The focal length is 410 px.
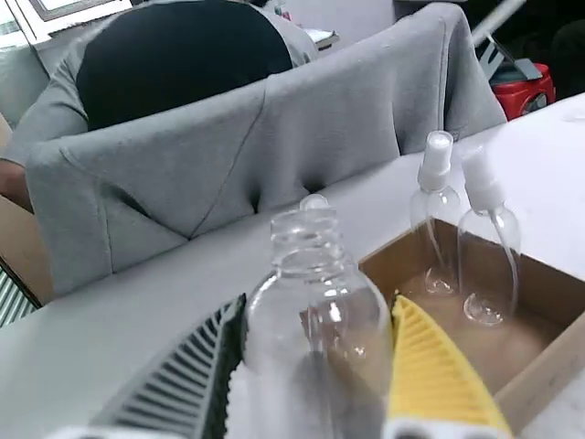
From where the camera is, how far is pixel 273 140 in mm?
388

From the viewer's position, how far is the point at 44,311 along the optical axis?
45.9 cm

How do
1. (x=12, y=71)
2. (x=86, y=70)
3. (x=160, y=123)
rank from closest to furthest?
(x=160, y=123) < (x=86, y=70) < (x=12, y=71)

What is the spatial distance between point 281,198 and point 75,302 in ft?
0.834

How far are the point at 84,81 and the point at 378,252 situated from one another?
1.591 ft

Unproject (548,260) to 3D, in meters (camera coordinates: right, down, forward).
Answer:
(0.219, 0.034, 0.354)

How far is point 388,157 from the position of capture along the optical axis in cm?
49.5

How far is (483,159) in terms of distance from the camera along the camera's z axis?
0.253 meters

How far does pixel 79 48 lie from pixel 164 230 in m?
0.337

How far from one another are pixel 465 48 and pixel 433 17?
0.065m

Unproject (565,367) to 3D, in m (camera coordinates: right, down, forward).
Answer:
(0.168, 0.091, 0.254)

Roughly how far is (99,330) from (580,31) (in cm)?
138.3

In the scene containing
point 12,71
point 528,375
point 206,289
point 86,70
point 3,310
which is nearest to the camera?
point 528,375

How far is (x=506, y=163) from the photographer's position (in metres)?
0.472

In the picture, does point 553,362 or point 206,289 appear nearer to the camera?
point 553,362

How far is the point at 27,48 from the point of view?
1249mm

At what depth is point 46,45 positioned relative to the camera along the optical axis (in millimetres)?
1271

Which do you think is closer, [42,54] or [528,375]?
[528,375]

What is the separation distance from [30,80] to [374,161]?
46.47 inches

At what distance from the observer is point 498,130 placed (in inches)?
20.93

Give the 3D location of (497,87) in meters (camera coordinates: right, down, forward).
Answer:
(0.568, -0.371, 1.154)

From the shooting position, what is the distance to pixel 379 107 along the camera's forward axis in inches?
16.55
